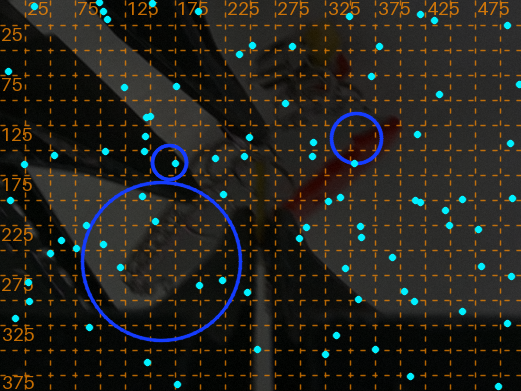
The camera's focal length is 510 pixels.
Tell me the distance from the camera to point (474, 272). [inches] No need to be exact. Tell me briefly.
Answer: Maybe 11 in.
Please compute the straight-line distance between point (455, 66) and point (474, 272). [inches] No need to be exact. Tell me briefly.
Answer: Approximately 5 in.
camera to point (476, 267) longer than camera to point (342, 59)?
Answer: yes
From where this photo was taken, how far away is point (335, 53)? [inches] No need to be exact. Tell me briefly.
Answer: Depth: 8 in.
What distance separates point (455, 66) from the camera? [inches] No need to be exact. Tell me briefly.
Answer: 9 in or so.
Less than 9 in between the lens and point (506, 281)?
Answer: no
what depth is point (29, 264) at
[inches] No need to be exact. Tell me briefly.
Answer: Looks like 11 in.
